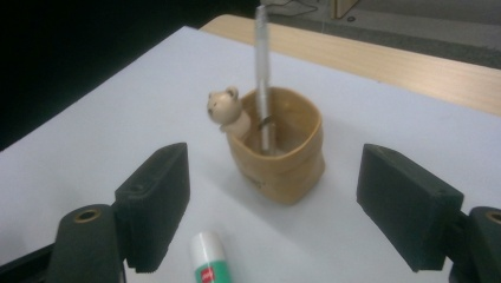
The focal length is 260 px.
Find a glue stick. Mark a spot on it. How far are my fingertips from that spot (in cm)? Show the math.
Where the fingertips would meet: pixel (270, 156), depth ~ 11.2 cm
Glue stick: pixel (207, 252), depth ~ 19.7 cm
Forward = object depth - fingertip depth = 19.7 - 11.2 = 8.5 cm
Right of the fingertips ~ -4.2 cm
Down from the fingertips ~ 7.9 cm
Total distance = sqrt(forward**2 + right**2 + down**2) = sqrt(8.5**2 + (-4.2)**2 + 7.9**2) = 12.3 cm
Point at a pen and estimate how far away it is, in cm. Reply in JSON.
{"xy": [265, 129], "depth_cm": 20.4}
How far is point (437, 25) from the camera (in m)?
1.365
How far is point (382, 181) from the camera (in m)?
0.083
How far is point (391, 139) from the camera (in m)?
0.251
